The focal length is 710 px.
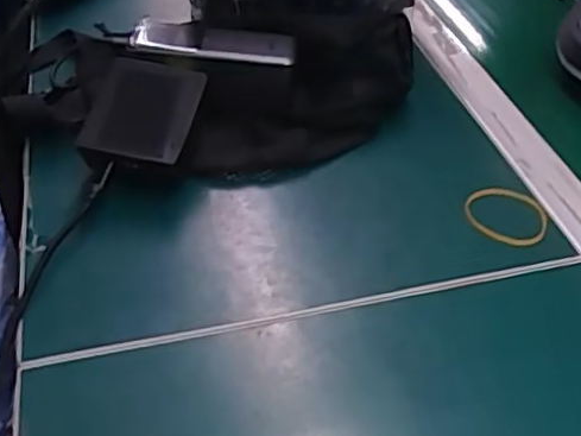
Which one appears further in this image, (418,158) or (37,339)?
(418,158)

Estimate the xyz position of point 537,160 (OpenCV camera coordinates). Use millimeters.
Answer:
(188, -44, 539)

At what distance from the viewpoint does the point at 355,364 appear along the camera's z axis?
412mm

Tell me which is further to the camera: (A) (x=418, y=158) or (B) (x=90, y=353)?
(A) (x=418, y=158)

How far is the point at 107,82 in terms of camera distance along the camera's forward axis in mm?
508

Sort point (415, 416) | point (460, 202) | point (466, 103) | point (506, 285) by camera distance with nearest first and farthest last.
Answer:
point (415, 416)
point (506, 285)
point (460, 202)
point (466, 103)

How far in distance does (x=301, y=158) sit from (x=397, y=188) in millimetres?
76

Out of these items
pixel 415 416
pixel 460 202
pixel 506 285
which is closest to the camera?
pixel 415 416

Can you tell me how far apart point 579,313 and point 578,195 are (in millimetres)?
106

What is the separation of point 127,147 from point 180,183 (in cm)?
5.4

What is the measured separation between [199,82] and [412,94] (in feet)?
0.594

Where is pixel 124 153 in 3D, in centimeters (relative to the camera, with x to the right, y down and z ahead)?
(-11.1, -4.4, 47.7)

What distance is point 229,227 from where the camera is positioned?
0.478 m

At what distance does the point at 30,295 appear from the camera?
16.94 inches

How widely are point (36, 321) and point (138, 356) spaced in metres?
0.065

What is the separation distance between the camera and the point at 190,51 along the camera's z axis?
0.537 metres

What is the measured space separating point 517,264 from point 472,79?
0.722ft

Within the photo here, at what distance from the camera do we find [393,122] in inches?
22.08

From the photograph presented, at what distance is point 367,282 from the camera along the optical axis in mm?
448

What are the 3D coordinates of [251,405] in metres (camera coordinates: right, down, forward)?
(-0.020, 0.098, 0.388)

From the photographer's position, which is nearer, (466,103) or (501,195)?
(501,195)

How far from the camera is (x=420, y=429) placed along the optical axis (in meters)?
0.385

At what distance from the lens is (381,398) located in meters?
0.396
